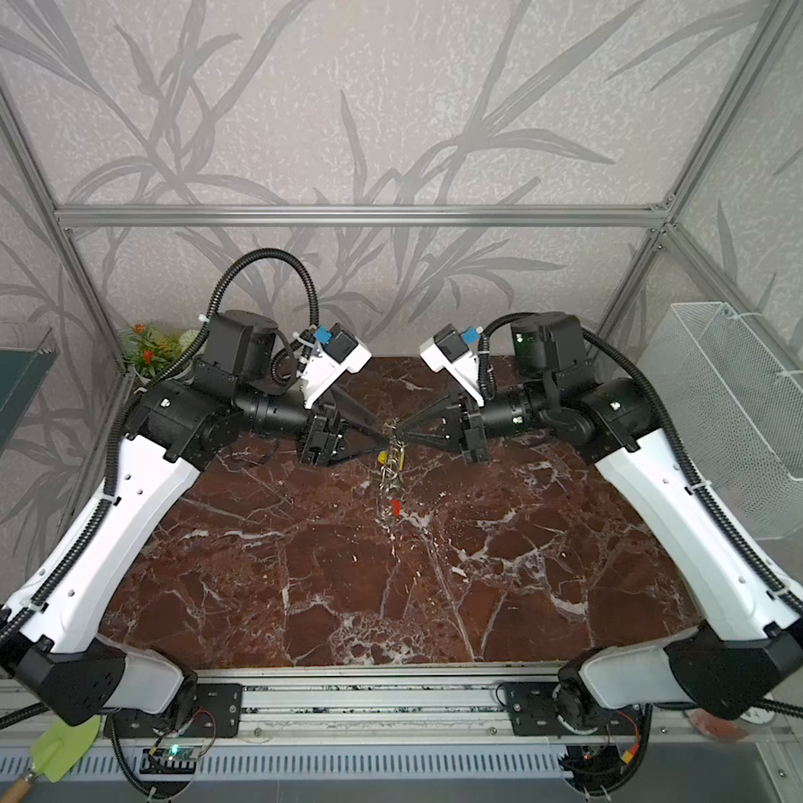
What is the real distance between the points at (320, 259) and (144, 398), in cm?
67.4
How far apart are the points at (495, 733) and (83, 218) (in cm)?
114.0
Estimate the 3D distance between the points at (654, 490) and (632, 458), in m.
0.032
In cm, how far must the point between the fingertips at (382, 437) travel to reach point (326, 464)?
8.4
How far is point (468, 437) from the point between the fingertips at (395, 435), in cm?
9.3
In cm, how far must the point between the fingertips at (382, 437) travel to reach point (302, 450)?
11.0
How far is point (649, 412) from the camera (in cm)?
46.7
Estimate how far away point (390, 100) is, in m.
0.829
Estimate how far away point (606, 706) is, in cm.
62.1
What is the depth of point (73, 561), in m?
0.405
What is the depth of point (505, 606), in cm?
85.4
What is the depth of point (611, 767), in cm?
71.4
